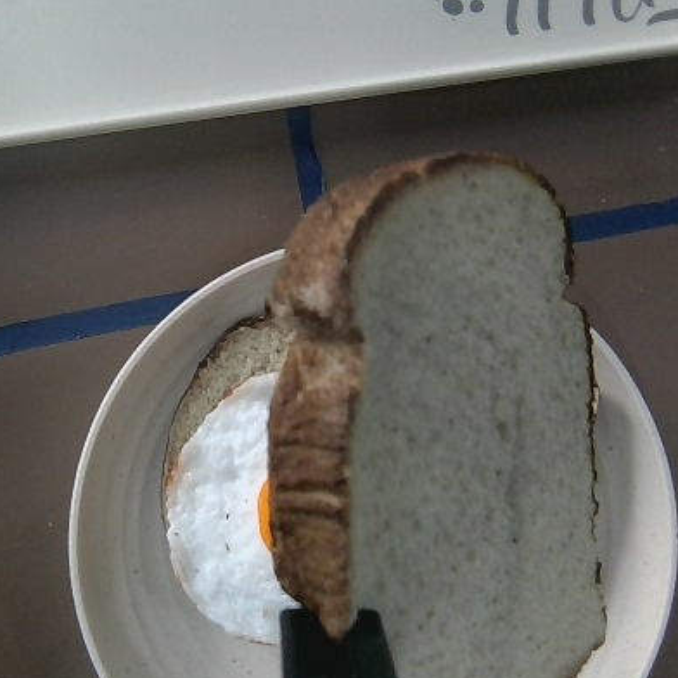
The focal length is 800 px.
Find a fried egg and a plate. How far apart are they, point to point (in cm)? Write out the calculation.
Fried egg: at (223, 524), depth ≈ 26.1 cm
Plate: at (102, 542), depth ≈ 26.4 cm
Gap in the image plane ≈ 4.0 cm
Depth gap = 26.4 - 26.1 = 0.3 cm
Distance = √(gap in the image plane² + depth gap²) = √(4.0² + 0.3²) = 4.0 cm
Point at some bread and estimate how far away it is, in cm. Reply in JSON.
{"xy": [459, 490], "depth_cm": 15.8}
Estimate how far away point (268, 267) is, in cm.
26.5
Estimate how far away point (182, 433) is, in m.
0.269
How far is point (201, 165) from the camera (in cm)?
29.1
